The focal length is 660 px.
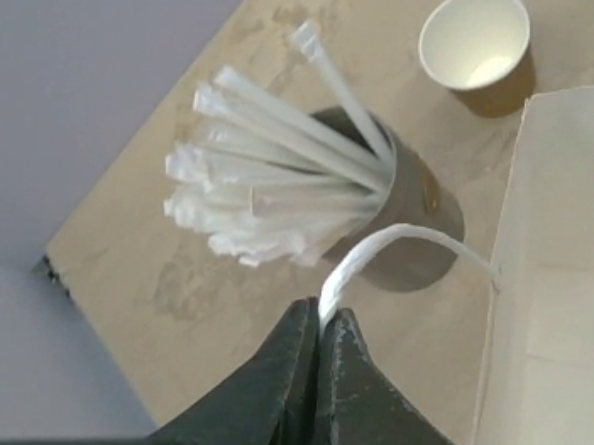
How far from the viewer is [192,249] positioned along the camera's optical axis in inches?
27.49

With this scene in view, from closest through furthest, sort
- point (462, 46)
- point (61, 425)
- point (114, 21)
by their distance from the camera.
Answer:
1. point (462, 46)
2. point (61, 425)
3. point (114, 21)

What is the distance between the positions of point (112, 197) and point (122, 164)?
3.9 centimetres

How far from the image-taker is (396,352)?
55.5 cm

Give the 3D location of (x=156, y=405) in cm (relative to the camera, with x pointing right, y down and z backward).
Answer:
(-13.7, 18.1, -66.9)

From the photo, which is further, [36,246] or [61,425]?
[36,246]

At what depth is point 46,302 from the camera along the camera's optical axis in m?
0.807

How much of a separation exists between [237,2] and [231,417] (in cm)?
73.5

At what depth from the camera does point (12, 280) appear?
79.3cm

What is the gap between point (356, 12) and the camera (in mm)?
677

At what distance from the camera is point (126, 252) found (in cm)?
74.6

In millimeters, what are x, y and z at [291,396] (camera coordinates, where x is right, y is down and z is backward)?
(-1, 25, -94)

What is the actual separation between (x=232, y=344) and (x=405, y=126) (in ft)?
0.868

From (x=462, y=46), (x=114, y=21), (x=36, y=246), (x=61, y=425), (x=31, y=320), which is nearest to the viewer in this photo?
(x=462, y=46)

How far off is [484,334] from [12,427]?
0.409 m

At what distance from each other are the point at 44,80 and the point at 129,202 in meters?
0.157

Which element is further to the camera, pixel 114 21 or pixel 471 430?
pixel 114 21

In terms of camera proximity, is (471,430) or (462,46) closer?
(471,430)

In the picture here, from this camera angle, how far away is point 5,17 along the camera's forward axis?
63.5cm

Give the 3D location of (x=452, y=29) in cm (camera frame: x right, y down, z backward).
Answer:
(12.8, -15.9, -53.1)

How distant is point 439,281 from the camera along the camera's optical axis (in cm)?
55.2

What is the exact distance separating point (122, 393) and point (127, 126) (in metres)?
0.300

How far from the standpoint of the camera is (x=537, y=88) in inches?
21.84
